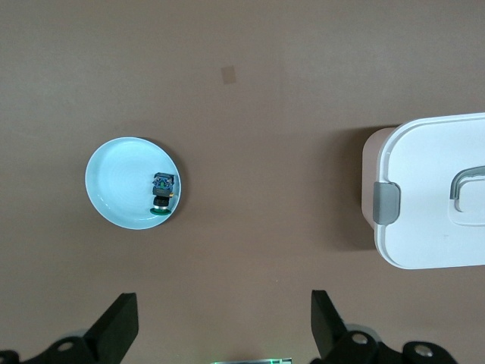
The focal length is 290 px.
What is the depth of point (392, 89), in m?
0.537
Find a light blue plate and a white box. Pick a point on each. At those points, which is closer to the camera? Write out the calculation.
Light blue plate: pixel (114, 170), depth ≈ 57.3 cm
White box: pixel (433, 190), depth ≈ 42.8 cm
Depths: 42.8 < 57.3
Closer to the camera: white box
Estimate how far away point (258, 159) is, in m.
0.571
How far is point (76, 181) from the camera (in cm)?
58.2
